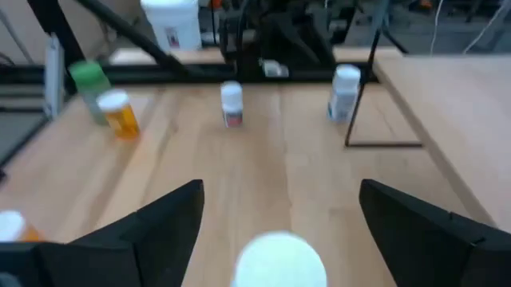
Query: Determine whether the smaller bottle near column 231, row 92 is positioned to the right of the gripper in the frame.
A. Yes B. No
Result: B.
